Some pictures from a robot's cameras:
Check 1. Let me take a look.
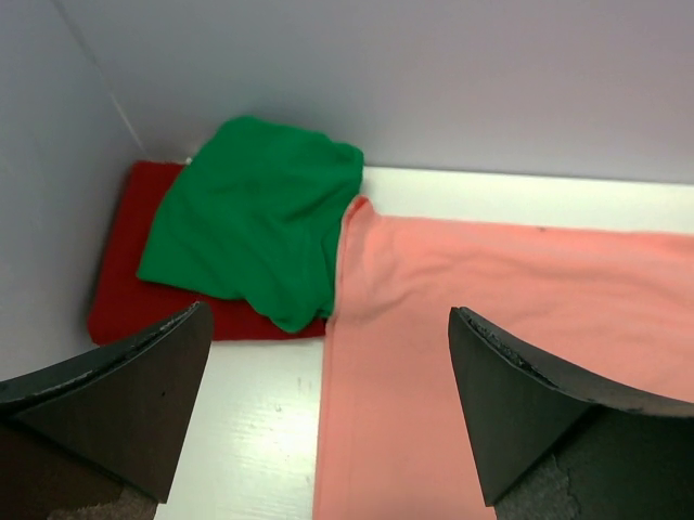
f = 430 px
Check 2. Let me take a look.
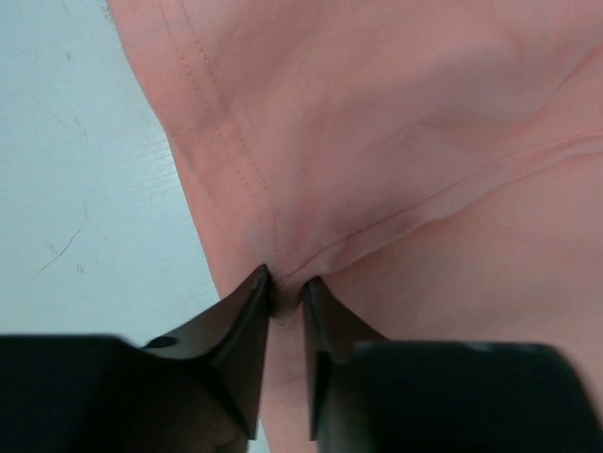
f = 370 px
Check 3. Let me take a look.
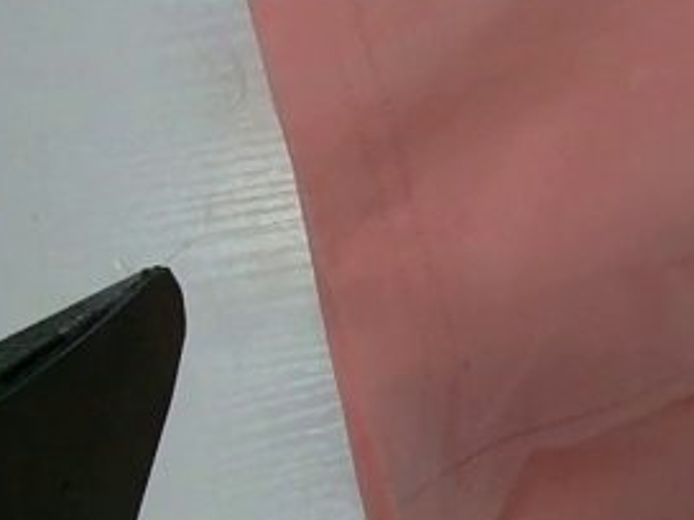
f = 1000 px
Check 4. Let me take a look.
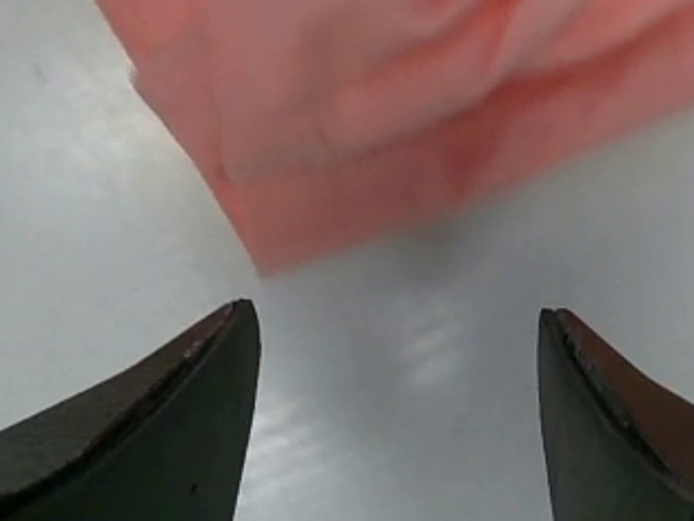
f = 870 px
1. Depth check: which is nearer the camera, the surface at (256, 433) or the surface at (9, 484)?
The surface at (9, 484)
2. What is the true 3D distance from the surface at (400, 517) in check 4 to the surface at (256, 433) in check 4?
About 5.1 cm
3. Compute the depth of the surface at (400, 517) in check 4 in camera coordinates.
About 26.7 cm
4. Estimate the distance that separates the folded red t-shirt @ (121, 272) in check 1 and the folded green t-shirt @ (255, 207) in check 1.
About 15.1 cm
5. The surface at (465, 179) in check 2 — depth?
About 13.8 cm
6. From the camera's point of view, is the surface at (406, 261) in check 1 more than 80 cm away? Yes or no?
No
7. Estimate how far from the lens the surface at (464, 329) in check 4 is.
About 25.7 cm
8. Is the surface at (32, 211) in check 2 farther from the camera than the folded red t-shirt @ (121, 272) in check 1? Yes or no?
No
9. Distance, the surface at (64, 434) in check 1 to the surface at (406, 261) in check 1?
About 39.5 cm
